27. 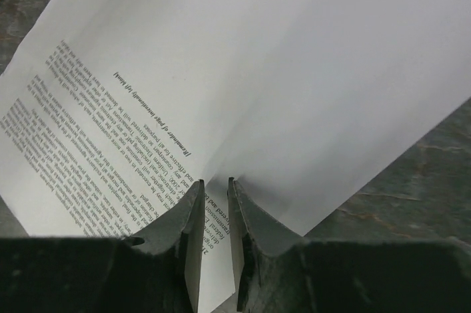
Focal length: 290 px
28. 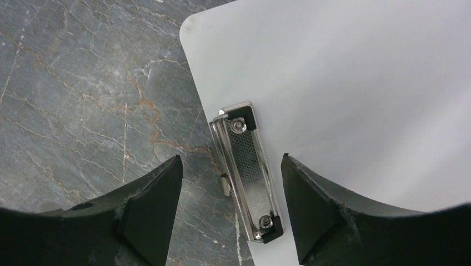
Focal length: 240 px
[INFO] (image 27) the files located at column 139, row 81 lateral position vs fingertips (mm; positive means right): -45
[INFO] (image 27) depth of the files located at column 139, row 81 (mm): 167
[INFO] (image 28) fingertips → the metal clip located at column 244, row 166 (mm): 16
